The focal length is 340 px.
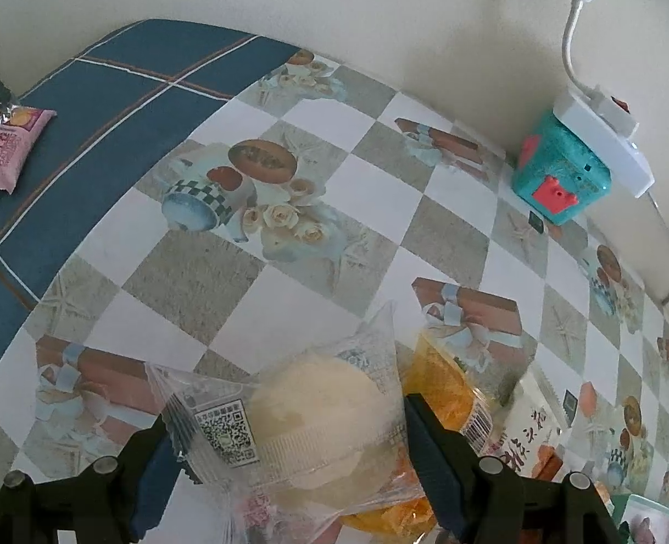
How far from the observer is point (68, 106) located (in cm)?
22.8

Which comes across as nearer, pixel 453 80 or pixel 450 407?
pixel 450 407

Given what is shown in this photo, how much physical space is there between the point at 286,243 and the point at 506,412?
173 millimetres

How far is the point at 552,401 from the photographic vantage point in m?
0.186

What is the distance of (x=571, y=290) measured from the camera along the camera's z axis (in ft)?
0.849

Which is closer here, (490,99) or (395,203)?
(395,203)

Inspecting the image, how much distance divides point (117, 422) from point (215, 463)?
9.4 cm

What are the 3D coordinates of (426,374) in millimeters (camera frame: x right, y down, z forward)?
(48, 51, 164)

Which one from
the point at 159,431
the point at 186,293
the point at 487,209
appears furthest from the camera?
the point at 487,209

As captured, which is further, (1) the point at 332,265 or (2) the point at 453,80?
(2) the point at 453,80

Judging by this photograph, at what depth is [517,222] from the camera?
0.902ft

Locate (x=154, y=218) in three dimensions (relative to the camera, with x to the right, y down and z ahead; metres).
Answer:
(-0.114, -0.037, 0.194)

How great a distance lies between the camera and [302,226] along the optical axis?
215 mm

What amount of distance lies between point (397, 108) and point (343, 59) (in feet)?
0.317

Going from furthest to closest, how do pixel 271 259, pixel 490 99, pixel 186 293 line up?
pixel 490 99 → pixel 271 259 → pixel 186 293

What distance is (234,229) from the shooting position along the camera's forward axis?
0.665 feet

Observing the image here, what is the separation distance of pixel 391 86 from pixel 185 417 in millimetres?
354

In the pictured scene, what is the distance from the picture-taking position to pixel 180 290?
0.581ft

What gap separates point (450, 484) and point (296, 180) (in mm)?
208

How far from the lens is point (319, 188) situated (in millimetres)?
233

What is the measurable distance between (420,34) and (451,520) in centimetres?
37.2

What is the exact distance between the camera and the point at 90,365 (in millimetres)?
144

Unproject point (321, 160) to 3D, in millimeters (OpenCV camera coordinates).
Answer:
(-9, -85, 246)
